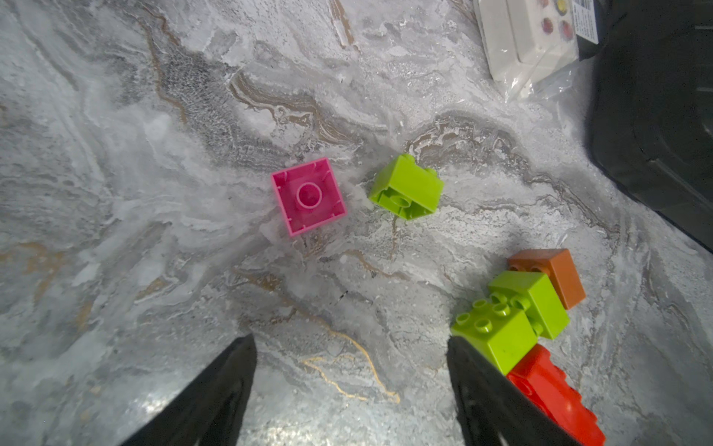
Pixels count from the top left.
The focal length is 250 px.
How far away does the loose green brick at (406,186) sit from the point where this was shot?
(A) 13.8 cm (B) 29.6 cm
A
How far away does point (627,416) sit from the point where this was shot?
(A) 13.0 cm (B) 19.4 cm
B
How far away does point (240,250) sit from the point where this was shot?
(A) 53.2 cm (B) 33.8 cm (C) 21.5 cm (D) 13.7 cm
D
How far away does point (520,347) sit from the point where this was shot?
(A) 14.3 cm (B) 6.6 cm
A
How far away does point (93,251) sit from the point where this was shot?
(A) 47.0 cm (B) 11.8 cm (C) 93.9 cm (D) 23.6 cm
B
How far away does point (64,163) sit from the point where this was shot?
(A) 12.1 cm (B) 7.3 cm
A
